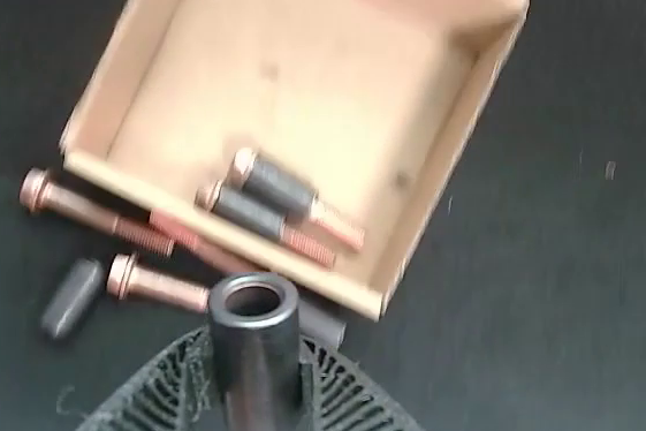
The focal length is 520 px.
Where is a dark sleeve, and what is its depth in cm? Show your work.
Location: (256, 377)
Opposite edges: (213, 361), (299, 356)
Span in the image = √((299 − 213)² + (361 − 356)²) = 86 px
Physical span ≈ 1.9 cm
Distance from the camera = focal length × physical span ÷ span in the image = 520 × 1.9 ÷ 86 = 11.5 cm
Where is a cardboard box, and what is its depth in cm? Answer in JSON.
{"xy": [433, 168], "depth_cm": 26.8}
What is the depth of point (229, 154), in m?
0.27
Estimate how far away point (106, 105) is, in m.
0.24
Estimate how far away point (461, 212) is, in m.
0.28
